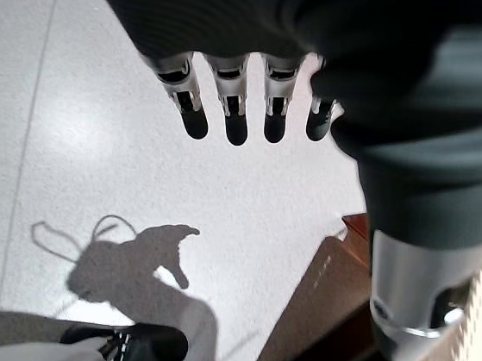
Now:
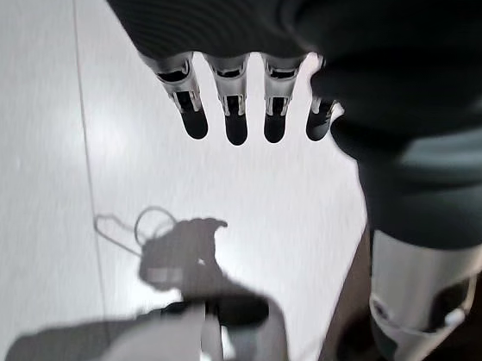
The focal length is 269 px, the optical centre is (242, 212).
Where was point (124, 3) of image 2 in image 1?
on the gripper
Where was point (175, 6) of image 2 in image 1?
on the gripper
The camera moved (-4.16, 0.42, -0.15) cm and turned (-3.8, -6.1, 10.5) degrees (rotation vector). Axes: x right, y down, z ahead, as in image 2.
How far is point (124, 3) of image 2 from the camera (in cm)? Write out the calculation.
Same point in image 1: it moves with the camera, so can't triangulate
Depth by eye ≈ 6.5 cm
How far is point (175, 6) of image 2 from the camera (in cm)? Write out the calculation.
Same point in image 1: it moves with the camera, so can't triangulate
Depth by eye ≈ 6.4 cm
